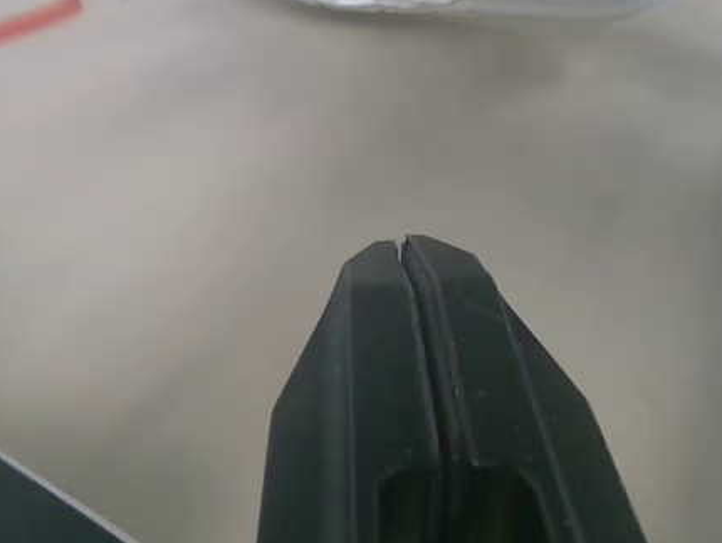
Work out how far pixel (427, 286) is from the camera's viewpoint.
=> 7.5 cm
Between pixel (427, 286) and pixel (484, 385), what's the distance?
=> 1.5 cm
distance camera pixel (462, 256)
=> 8.1 cm
Let me know whether pixel (326, 348) is farther from the camera than 4 cm. Write 1 for yes and 0 for no.
=> 1
Depth to pixel (454, 385), please.
=> 6.4 cm
